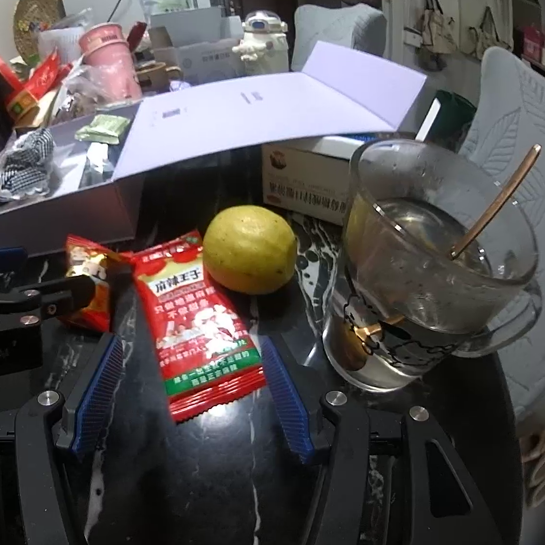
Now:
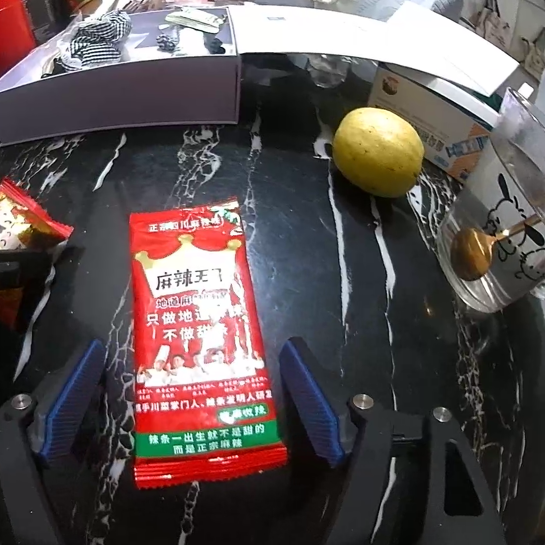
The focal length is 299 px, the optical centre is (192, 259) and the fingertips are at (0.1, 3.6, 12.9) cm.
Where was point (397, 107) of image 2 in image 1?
[289, 180]
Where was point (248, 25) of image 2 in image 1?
[142, 132]
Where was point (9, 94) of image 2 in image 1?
out of view
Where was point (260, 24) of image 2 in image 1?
[153, 127]
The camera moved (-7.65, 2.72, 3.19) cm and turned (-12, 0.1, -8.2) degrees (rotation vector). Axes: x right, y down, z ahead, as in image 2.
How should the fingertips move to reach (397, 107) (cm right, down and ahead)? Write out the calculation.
Match in image 1: (289, 180)
Lens distortion: too large to triangulate
Estimated depth ≈ 17.7 cm
Right of the camera ≈ 16.7 cm
Down from the camera ≈ -12.4 cm
Offset = (right, down, depth) - fingertips = (16.7, -12.4, 17.7) - (0.1, 3.6, 12.9) = (16.6, -16.0, 4.8) cm
If I closed now, would that point be between the fingertips? no
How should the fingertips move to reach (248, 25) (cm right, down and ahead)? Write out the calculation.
Match in image 1: (142, 132)
Lens distortion: too large to triangulate
Estimated depth ≈ 20.1 cm
Right of the camera ≈ 4.9 cm
Down from the camera ≈ -20.8 cm
Offset = (right, down, depth) - fingertips = (4.9, -20.8, 20.1) - (0.1, 3.6, 12.9) = (4.8, -24.4, 7.2) cm
If I closed now, would that point be between the fingertips? no
